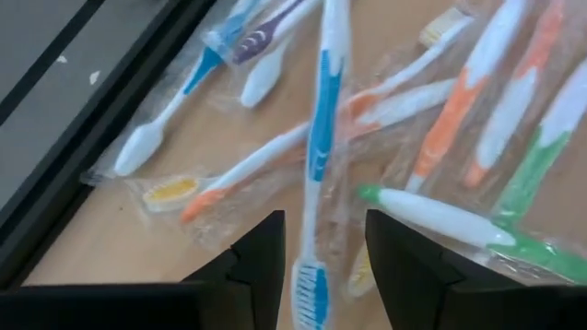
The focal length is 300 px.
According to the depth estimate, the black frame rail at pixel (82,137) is 0.15 m from the camera.
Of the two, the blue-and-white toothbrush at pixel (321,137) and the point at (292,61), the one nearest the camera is the blue-and-white toothbrush at pixel (321,137).
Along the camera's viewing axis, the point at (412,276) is 0.07 m out.
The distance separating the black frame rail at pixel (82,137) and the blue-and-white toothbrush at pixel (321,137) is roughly 0.12 m.
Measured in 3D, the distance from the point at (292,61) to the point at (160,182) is 0.10 m.
